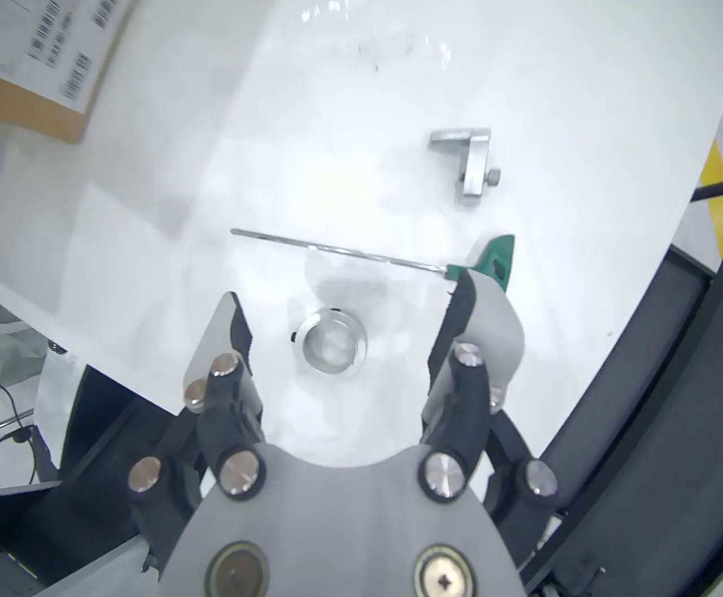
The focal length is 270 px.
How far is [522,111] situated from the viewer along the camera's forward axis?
15.9 centimetres

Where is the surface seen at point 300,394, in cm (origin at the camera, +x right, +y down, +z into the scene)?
(-3.9, 8.2, 20.1)

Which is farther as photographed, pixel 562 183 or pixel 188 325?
pixel 188 325

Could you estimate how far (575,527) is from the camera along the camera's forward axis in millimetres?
375

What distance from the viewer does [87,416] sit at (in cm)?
49.6

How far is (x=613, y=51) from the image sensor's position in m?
0.147

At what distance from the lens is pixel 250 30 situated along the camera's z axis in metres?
0.171

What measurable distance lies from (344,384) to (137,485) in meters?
0.143

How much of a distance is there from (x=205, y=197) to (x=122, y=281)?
0.326 feet

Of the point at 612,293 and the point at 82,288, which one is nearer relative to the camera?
the point at 612,293

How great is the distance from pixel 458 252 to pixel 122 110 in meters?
0.267

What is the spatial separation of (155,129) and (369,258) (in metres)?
0.183

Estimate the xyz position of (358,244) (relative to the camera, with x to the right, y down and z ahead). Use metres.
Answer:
(0.004, -0.028, 0.182)

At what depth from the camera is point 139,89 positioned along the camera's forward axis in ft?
0.609

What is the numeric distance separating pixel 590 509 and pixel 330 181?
0.608 m

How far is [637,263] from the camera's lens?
161mm

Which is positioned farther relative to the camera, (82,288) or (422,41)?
(82,288)

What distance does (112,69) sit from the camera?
0.608ft

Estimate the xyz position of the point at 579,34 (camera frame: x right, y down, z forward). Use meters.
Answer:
(0.147, -0.160, 0.148)

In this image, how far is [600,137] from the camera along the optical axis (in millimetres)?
155

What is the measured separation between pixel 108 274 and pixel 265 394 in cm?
15.8
